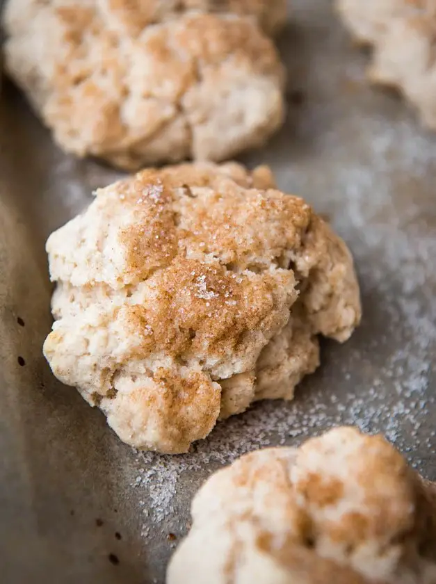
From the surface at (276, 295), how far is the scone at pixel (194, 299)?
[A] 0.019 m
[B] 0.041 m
A
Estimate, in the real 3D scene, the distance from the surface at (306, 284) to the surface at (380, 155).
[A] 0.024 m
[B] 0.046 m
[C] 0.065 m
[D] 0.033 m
C
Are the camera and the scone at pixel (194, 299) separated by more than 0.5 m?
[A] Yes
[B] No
B
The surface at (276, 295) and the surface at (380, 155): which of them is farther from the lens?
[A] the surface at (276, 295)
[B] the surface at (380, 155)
B
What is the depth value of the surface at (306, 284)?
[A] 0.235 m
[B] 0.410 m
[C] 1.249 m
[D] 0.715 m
A
